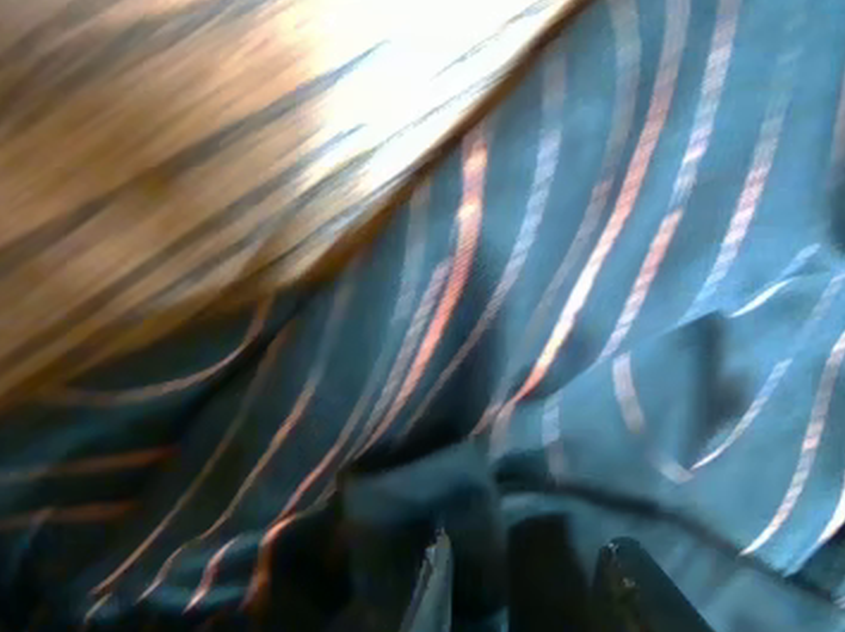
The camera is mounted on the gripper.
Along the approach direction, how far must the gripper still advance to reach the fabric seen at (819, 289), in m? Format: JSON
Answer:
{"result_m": 0.04}
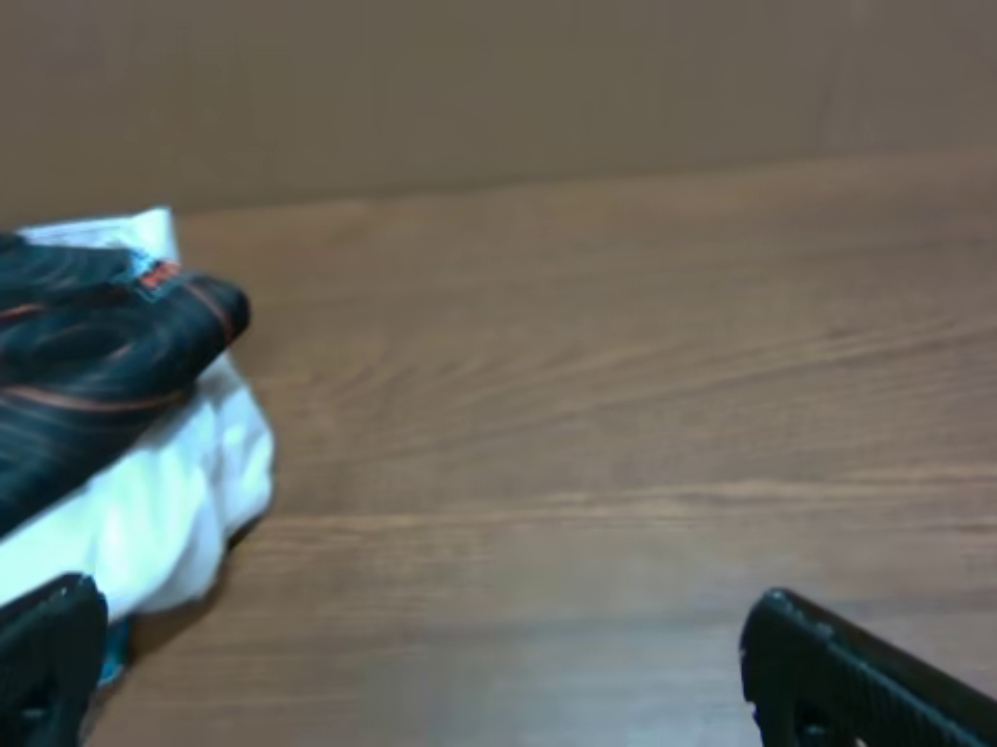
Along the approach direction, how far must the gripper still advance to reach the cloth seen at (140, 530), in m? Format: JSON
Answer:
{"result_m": 0.17}
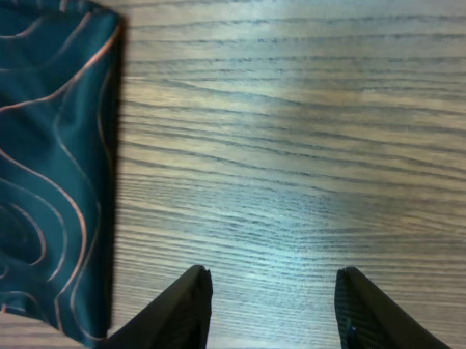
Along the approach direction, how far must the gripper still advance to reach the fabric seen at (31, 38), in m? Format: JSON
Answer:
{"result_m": 0.10}
